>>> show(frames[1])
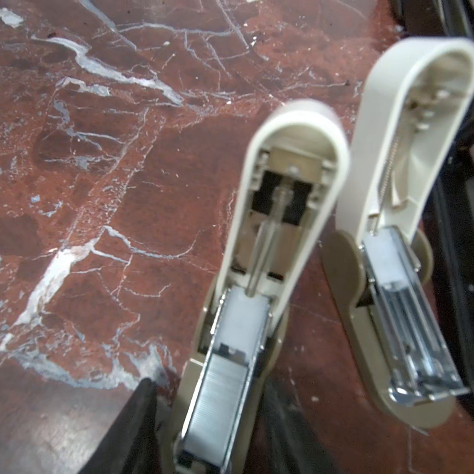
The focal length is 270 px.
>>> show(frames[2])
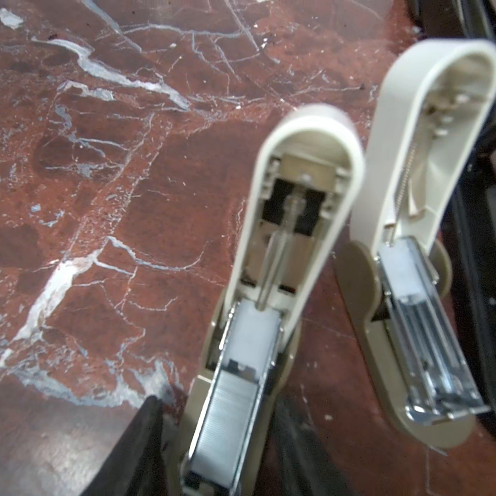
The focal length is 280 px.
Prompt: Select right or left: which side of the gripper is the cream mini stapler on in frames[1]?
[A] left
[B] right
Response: B

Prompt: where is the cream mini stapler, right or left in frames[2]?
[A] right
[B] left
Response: A

